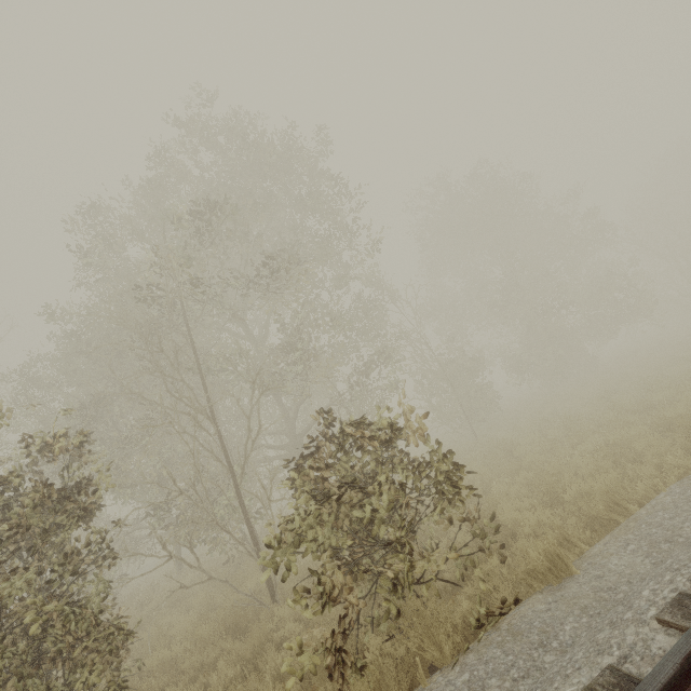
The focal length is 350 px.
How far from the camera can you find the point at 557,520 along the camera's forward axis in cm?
563

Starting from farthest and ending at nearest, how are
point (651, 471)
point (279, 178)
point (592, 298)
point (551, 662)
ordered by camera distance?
1. point (592, 298)
2. point (279, 178)
3. point (651, 471)
4. point (551, 662)

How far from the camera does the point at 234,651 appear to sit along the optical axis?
6047mm

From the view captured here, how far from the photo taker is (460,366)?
21891 millimetres

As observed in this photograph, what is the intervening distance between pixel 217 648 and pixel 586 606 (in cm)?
630

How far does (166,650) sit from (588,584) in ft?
25.5

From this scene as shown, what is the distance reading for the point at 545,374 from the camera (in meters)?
22.7

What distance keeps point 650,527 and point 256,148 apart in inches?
608

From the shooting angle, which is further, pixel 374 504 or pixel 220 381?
pixel 220 381

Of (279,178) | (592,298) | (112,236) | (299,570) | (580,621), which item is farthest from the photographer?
(592,298)

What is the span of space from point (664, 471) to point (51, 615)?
9.57 meters

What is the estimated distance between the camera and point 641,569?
3660 millimetres

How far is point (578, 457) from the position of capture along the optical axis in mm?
8438

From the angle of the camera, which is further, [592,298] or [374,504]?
[592,298]

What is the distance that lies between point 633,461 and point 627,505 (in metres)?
2.40

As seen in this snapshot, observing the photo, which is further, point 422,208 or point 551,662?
point 422,208

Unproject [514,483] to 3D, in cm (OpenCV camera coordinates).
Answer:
(446, 364, 912)

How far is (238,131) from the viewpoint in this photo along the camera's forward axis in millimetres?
15438

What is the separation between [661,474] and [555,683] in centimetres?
513

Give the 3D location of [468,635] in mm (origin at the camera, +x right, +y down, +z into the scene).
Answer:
(1498, 3543, 4223)

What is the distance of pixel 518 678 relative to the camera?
302cm

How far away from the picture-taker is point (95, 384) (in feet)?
50.9
